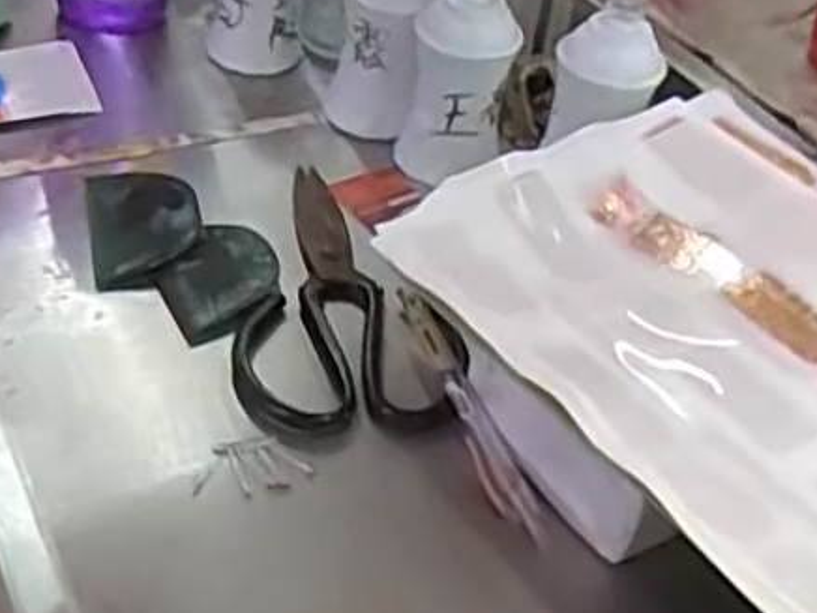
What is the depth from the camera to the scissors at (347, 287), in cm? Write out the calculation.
Edge pixels: (312, 167), (312, 444)
Physical size across the line of sight ≈ 13.4 cm
Size in the image = 444 - 167 = 277 px
Focal length ≈ 1180 px
Depth = focal length * physical size / size in the image = 1180 * 13.4 / 277 = 57.1 cm
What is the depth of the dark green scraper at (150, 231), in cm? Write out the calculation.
Edge pixels: (141, 171), (141, 289)
Physical size across the line of sight ≈ 6.0 cm
Size in the image = 289 - 171 = 118 px
Depth = focal length * physical size / size in the image = 1180 * 6.0 / 118 = 60.0 cm
